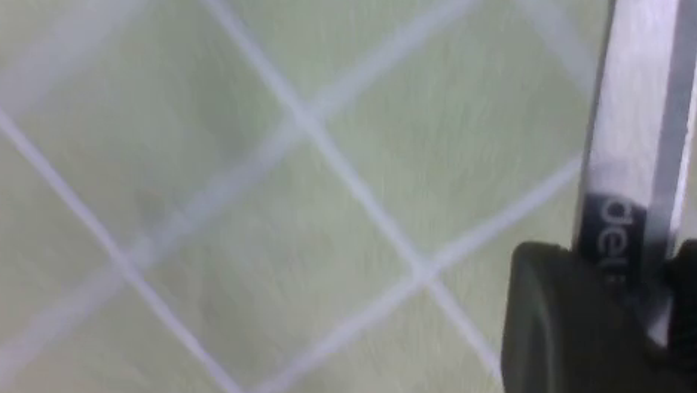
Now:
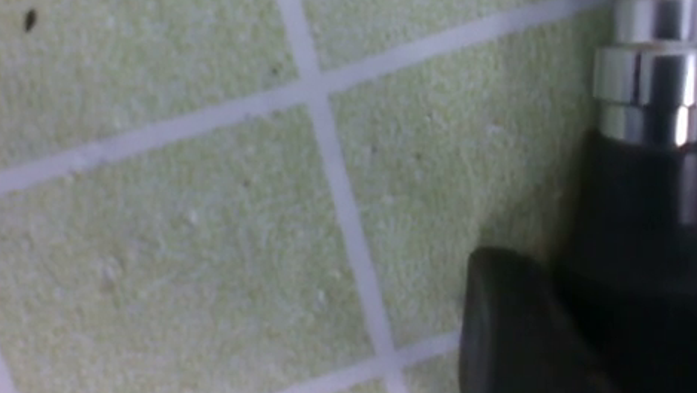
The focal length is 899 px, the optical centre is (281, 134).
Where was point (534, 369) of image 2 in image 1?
on the gripper
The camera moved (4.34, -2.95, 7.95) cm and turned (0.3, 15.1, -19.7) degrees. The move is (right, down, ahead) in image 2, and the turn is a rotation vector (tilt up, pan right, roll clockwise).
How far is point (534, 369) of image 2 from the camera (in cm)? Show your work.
Same point in image 1: it moves with the camera, so can't triangulate
Estimated depth: about 7.9 cm
